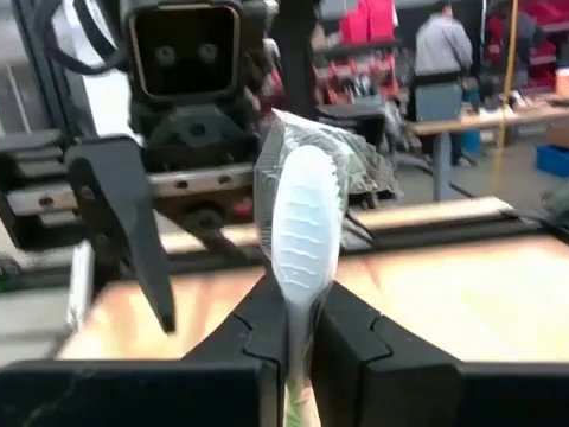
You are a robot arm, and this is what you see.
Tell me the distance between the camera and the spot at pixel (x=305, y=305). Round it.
0.08 m

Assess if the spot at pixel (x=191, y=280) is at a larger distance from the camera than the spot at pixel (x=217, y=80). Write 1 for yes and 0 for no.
1

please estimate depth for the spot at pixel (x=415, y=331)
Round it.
0.45 m

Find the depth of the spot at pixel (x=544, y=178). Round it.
3.28 m

